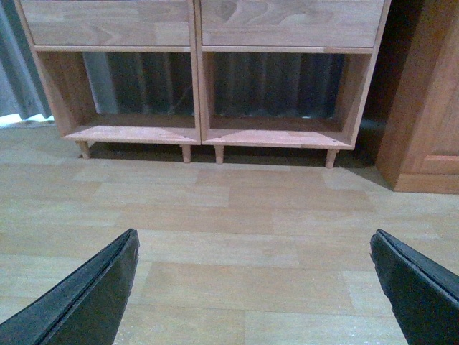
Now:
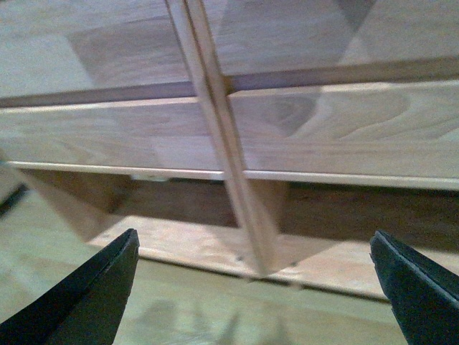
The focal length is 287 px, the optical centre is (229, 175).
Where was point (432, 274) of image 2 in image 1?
on the gripper
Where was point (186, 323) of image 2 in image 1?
out of view
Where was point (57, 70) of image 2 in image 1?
out of view
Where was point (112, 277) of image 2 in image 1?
on the gripper
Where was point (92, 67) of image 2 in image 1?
out of view
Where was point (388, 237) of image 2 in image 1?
on the gripper
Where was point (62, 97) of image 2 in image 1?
out of view
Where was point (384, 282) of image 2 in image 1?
on the gripper
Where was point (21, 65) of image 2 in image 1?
out of view
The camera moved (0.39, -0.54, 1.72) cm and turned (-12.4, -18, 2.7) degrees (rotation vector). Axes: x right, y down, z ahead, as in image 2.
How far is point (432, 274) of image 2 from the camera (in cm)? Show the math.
Same point in image 1: it moves with the camera, so can't triangulate
Depth by eye ~ 7.5 cm
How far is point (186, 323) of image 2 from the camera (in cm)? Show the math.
Same point in image 1: out of view, so can't triangulate
Depth by eye ~ 66.9 cm
